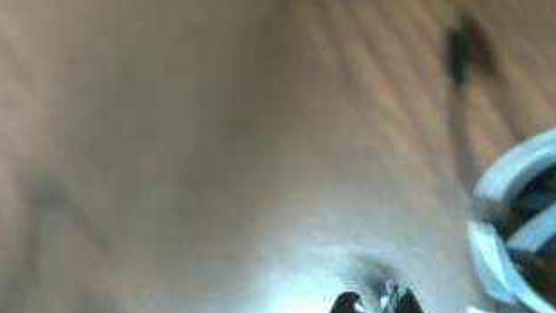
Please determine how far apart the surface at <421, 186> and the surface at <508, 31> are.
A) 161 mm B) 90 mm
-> B
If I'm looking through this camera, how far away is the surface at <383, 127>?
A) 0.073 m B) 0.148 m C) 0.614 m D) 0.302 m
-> D
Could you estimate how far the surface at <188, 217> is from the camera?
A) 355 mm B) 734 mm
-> A
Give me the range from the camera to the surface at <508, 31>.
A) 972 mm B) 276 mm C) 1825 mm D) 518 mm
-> B
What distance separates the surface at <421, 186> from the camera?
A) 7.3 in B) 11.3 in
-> B
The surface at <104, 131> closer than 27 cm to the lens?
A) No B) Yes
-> A
